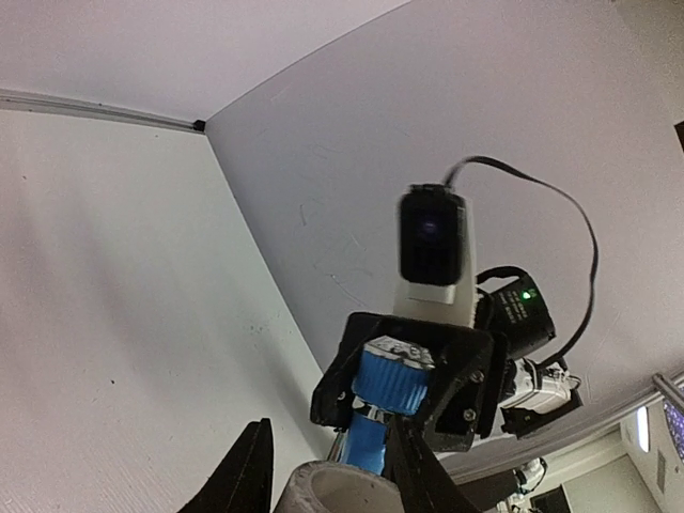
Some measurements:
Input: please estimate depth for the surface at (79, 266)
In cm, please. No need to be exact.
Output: 35
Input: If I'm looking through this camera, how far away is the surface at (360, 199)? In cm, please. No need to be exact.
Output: 73
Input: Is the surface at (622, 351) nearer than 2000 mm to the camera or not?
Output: Yep.
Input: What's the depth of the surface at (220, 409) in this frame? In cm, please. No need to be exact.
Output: 46
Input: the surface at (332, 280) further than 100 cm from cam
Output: Nope.
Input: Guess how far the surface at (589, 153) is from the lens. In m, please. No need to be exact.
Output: 0.59
